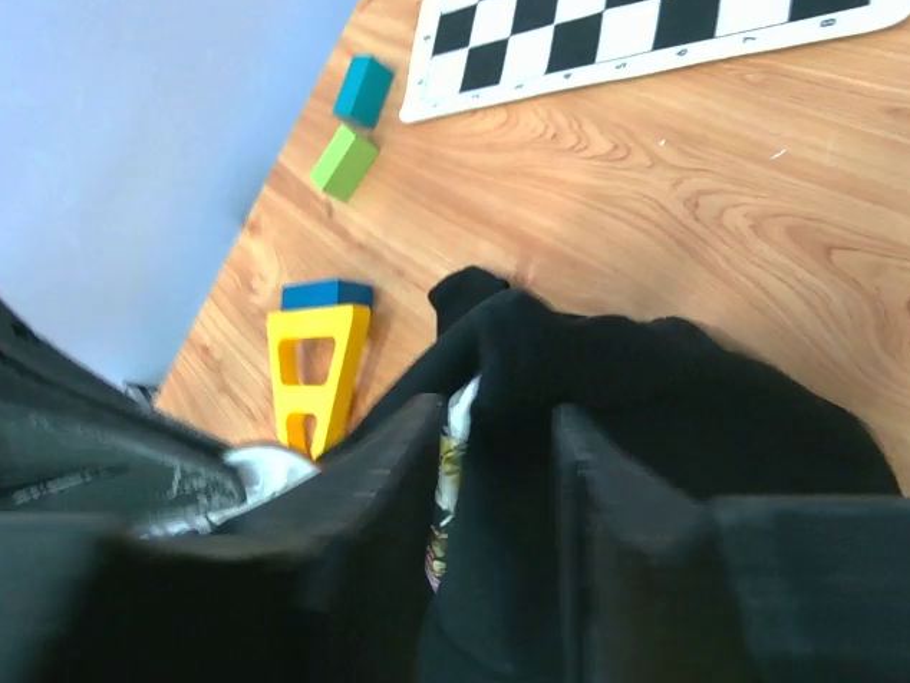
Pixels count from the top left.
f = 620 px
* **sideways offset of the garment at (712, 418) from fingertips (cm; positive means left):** -7.9
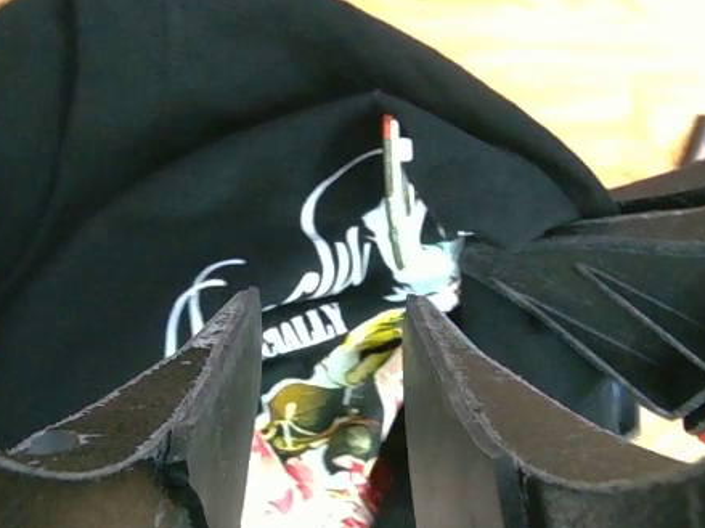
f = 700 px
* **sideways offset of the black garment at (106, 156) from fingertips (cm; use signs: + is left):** 6.6
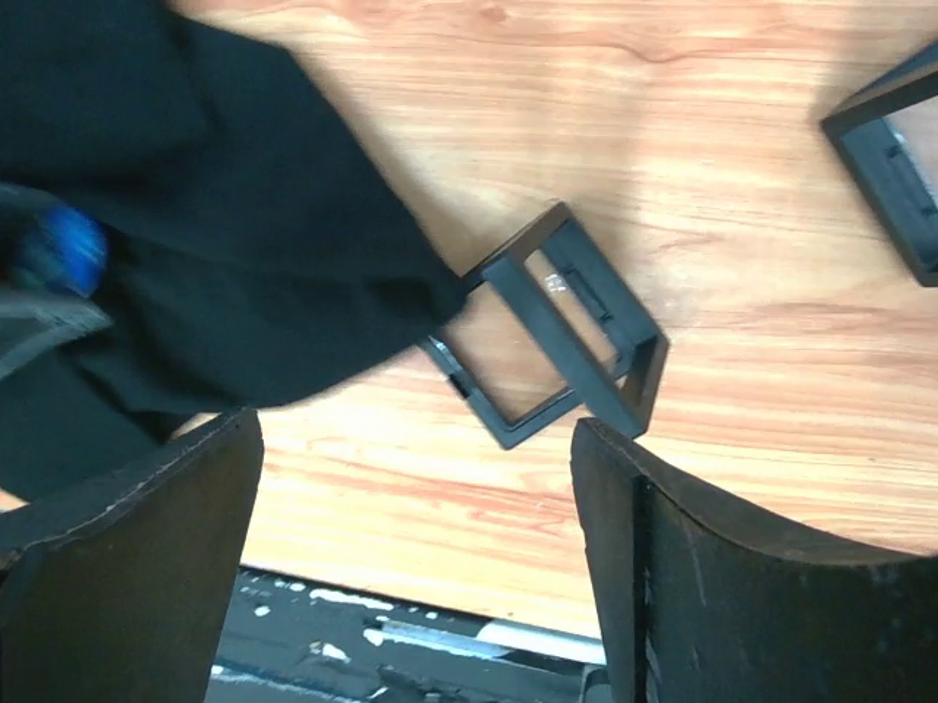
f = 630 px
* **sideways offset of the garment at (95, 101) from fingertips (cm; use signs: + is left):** 13.2
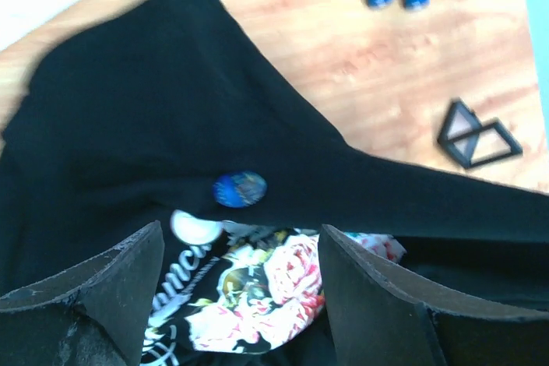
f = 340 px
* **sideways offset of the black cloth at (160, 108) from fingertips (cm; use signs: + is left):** 7.2
